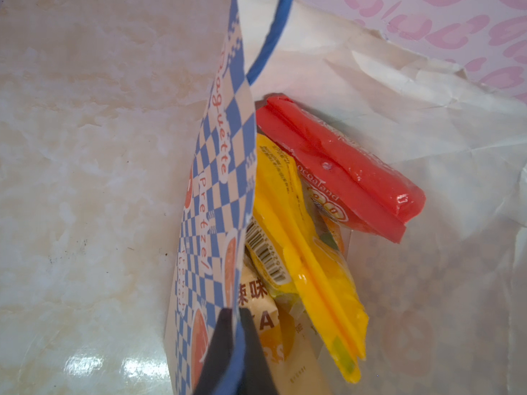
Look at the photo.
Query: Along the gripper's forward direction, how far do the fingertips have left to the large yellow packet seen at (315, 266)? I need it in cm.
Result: approx. 4.7cm
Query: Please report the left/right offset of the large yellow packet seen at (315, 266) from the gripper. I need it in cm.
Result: right 5.0cm
